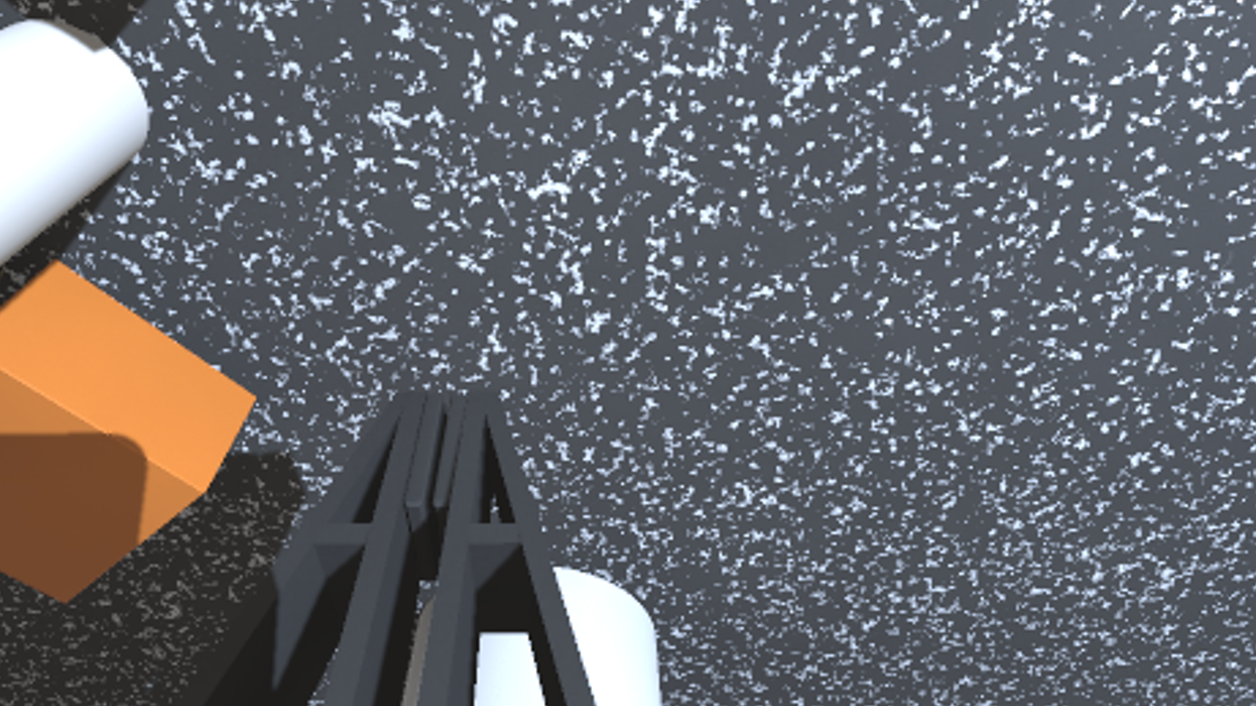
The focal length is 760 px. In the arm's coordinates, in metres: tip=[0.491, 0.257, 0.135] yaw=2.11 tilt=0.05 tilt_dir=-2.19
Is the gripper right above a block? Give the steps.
Block: pixel (55, 437)
Where the gripper would land: (497, 219)
Error right in the image ≈ -0.092 m
Error up in the image ≈ -0.036 m
Image right, in the arm's axes = (cos(yaw), sin(yaw)) = (cos(2.11), sin(2.11)) = (-0.513, 0.858)
Image up, in the arm's axes = (-sin(yaw), cos(yaw)) = (-0.858, -0.513)
Move = error right · image right + error up · image up = -0.092 · (-0.513, 0.858) + (-0.036) · (-0.858, -0.513) = (0.078, -0.060) m
New position = tip + move = (0.491, 0.257) + (0.078, -0.060) = (0.569, 0.197) m
Distance to move = √(0.078² + (-0.060)²) = 0.098 m
Lined up (within 0.02 m)? 0.098 ≥ 0.02, so no
